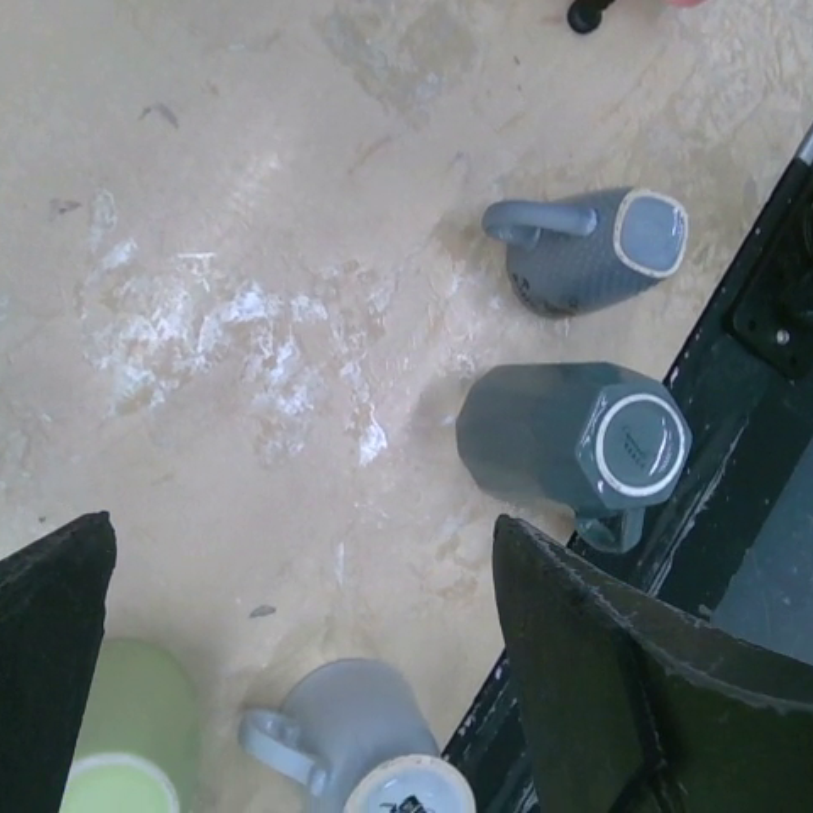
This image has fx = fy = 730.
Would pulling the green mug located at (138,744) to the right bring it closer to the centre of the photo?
yes

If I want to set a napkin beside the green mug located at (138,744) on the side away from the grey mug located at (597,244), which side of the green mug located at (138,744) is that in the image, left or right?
left

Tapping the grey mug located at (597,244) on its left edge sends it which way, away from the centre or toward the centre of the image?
away from the centre

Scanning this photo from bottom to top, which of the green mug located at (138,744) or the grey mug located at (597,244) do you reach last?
the grey mug

